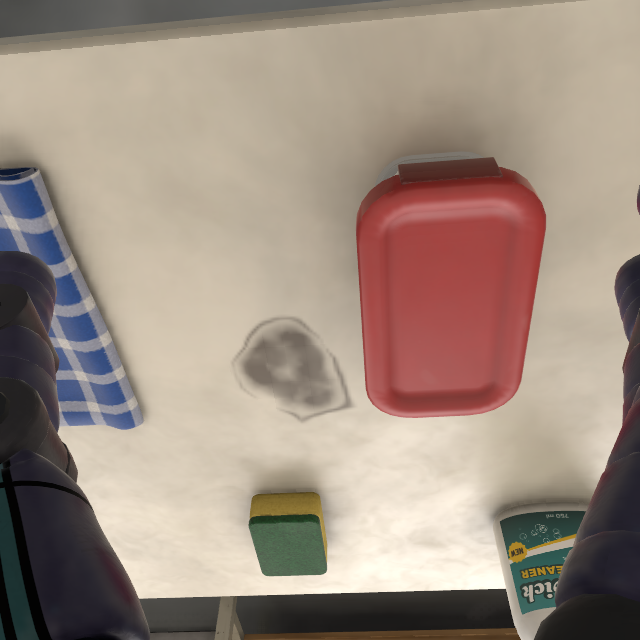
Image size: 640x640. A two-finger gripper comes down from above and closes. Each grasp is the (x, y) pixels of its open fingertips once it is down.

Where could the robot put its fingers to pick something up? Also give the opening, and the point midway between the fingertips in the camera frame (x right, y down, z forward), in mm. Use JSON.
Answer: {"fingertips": [[247, 528], [335, 525]], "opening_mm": 86, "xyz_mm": [-28, 201, 595]}

